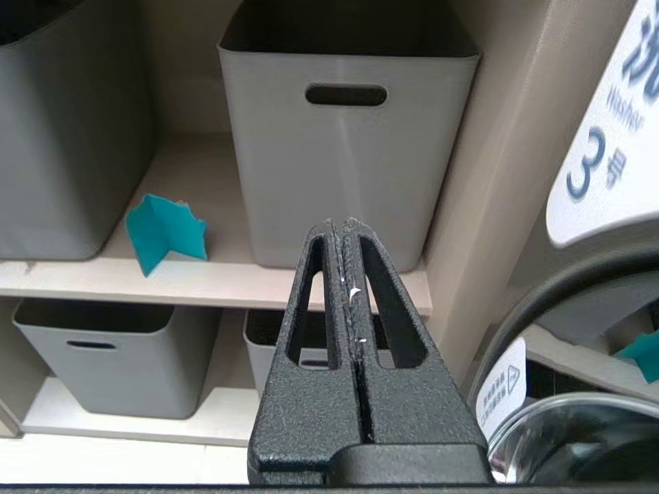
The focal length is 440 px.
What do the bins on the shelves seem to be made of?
Grey plastic
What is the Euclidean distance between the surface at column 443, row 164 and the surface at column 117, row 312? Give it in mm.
666 mm.
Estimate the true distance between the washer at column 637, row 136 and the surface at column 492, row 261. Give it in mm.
247 mm.
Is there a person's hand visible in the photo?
No, there is no hand in view.
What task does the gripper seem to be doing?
Picking up a teal scrap from the shelf
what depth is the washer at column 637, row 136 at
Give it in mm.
214 mm.
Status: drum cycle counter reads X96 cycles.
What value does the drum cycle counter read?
The drum cycle counter reads X96 cycles.
